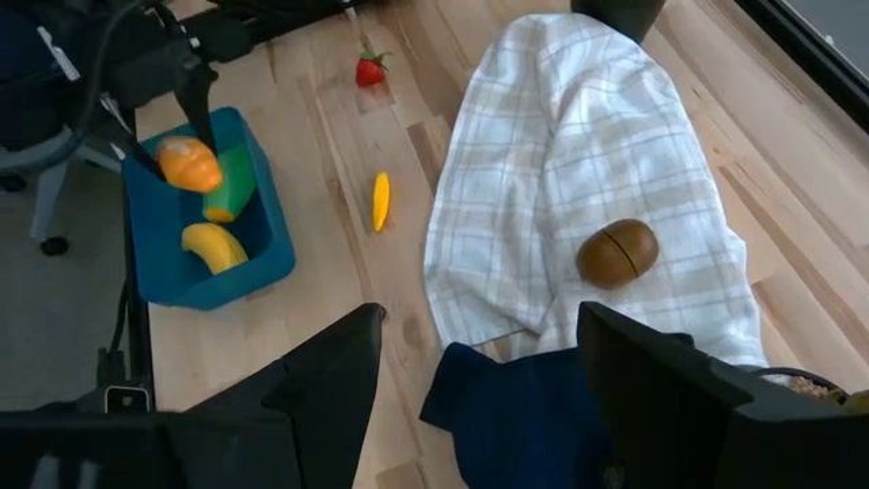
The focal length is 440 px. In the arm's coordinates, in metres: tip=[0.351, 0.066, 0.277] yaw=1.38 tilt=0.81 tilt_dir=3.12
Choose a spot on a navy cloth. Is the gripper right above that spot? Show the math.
Navy cloth: at (513, 408)
Where the gripper would land: (512, 405)
Error right in the image ≈ 0.000 m
Error up in the image ≈ -0.002 m
Image right, in the arm's axes = (cos(yaw), sin(yaw)) = (cos(1.38), sin(1.38)) = (0.190, 0.982)
Image up, in the arm's axes = (-sin(yaw), cos(yaw)) = (-0.982, 0.190)
Move = error right × image right + error up × image up = 0.000 × (0.190, 0.982) + (-0.002) × (-0.982, 0.190) = (0.002, 0.000) m
Target = tip + move = (0.351, 0.066) + (0.002, 0.000) = (0.353, 0.066) m
Distance to move = √(0.002² + 0.000²) = 0.002 m
Lined up (within 0.02 m)? 0.002 < 0.02, so yes
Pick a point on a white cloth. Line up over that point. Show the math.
White cloth: at (575, 156)
Where the gripper would land: (512, 405)
Error right in the image ≈ 0.073 m
Error up in the image ≈ 0.230 m
Image right, in the arm's axes = (cos(yaw), sin(yaw)) = (cos(1.38), sin(1.38)) = (0.190, 0.982)
Image up, in the arm's axes = (-sin(yaw), cos(yaw)) = (-0.982, 0.190)
Move = error right × image right + error up × image up = 0.073 × (0.190, 0.982) + 0.230 × (-0.982, 0.190) = (-0.212, 0.115) m
Target = tip + move = (0.351, 0.066) + (-0.212, 0.115) = (0.139, 0.181) m
Distance to move = √((-0.212)² + 0.115²) = 0.241 m
Already lined up (within 0.02 m)? 0.241 ≥ 0.02, so no
